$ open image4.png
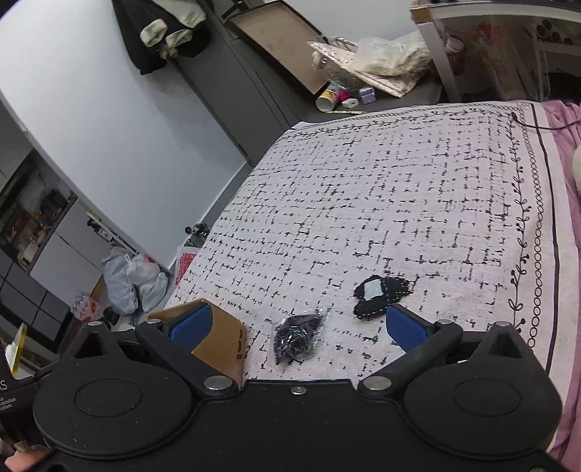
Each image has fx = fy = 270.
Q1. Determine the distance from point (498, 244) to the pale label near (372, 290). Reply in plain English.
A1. Somewhere around 16.4 centimetres.

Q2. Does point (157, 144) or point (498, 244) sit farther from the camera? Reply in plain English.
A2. Point (157, 144), it's more distant.

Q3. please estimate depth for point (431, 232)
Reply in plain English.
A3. Its depth is about 32.1 centimetres.

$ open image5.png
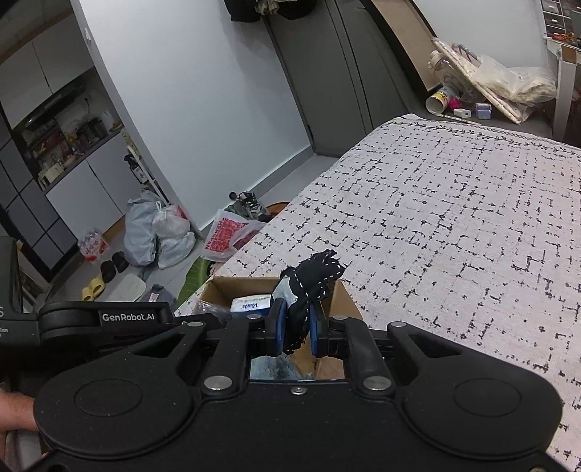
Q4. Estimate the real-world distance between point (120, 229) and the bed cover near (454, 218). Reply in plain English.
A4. About 243.8 centimetres, straight-line.

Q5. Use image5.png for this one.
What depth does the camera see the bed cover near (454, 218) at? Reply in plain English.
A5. Roughly 33.7 centimetres.

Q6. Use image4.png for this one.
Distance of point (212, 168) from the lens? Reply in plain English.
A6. 163.8 centimetres, roughly.

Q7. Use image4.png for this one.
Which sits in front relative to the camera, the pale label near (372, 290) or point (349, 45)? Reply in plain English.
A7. The pale label near (372, 290) is closer to the camera.

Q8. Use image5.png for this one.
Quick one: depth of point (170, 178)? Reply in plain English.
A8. 119.6 centimetres from the camera.

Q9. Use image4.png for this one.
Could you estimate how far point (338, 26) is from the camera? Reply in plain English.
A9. The depth is 82.4 centimetres.

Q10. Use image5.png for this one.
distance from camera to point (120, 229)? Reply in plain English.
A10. 200.4 centimetres from the camera.

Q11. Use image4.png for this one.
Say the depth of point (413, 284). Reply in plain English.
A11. Its depth is about 29.3 centimetres.

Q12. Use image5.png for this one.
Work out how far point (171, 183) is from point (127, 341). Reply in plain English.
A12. About 126.1 centimetres, straight-line.

